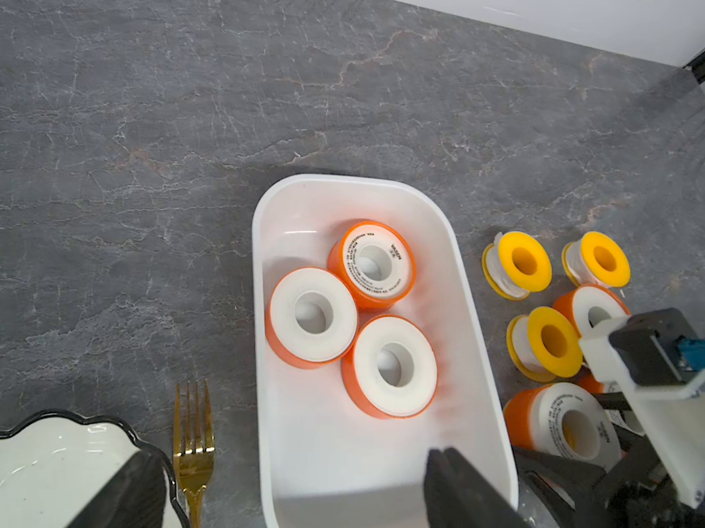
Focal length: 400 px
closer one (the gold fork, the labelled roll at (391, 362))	gold fork
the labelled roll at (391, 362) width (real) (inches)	2.9
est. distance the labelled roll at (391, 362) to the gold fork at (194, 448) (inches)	6.2
